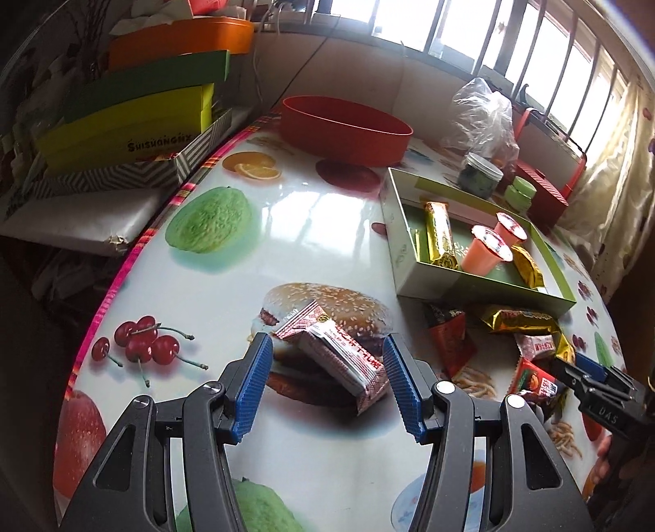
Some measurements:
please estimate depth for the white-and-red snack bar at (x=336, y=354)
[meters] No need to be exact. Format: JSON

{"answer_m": 0.13}

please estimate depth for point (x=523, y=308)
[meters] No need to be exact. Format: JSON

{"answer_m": 0.18}

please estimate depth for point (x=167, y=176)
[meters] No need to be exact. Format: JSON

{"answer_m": 0.22}

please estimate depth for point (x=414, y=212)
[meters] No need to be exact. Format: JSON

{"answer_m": 0.26}

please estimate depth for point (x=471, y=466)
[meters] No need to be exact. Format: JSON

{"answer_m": 0.04}

